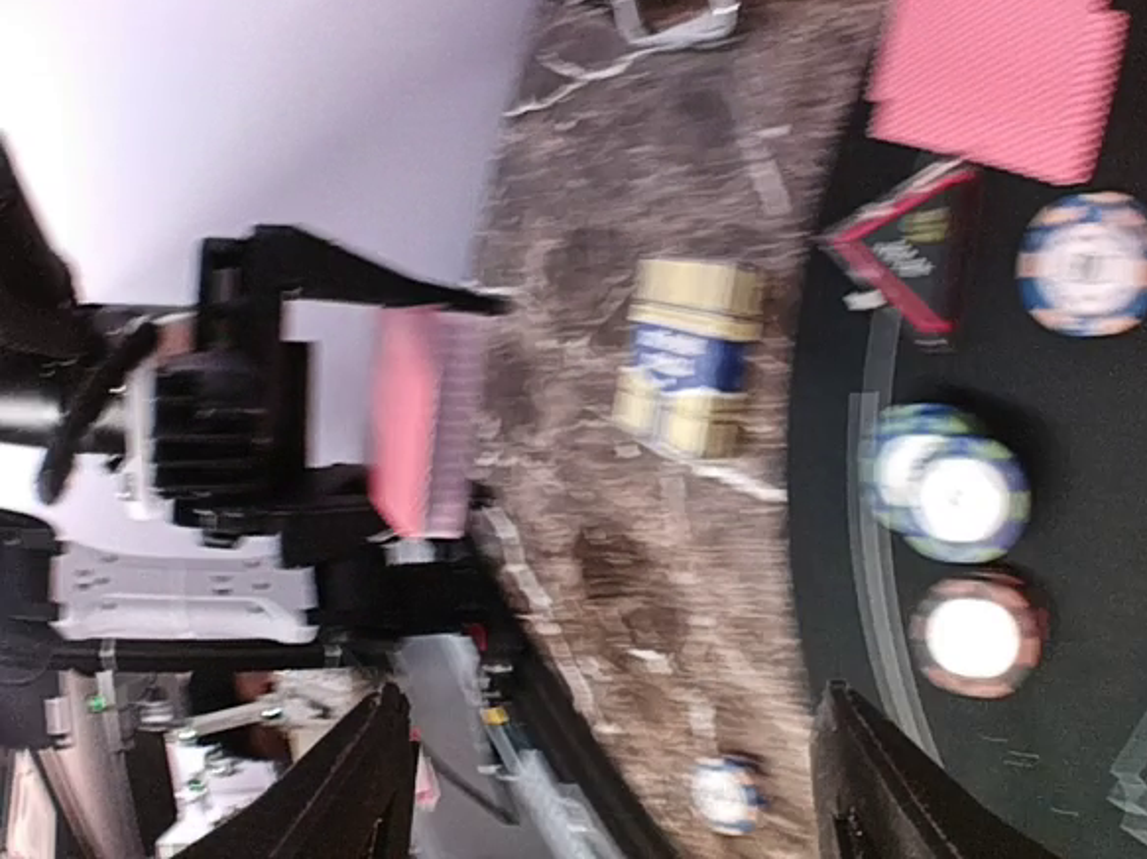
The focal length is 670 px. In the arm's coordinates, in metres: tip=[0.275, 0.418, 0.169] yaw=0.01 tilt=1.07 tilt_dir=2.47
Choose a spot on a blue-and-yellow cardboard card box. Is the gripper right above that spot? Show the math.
Blue-and-yellow cardboard card box: at (697, 307)
Where the gripper would land: (1009, 593)
Offset right in the picture: about -0.139 m
Offset up in the picture: about 0.117 m
Picture right, in the arm's axes = (cos(yaw), sin(yaw)) = (cos(0.01), sin(0.01)) = (1.000, 0.010)
Picture up, in the arm's axes = (-sin(yaw), cos(yaw)) = (-0.010, 1.000)
Move = offset right * picture right + offset up * picture up = -0.139 * (1.000, 0.010) + 0.117 * (-0.010, 1.000) = (-0.140, 0.116) m
Goal = tip + move = (0.275, 0.418) + (-0.140, 0.116) = (0.135, 0.534) m
Length of the move = sqrt((-0.140)^2 + 0.116^2) = 0.182 m
Lined up (within 0.02 m)? 0.182 >= 0.02, so no
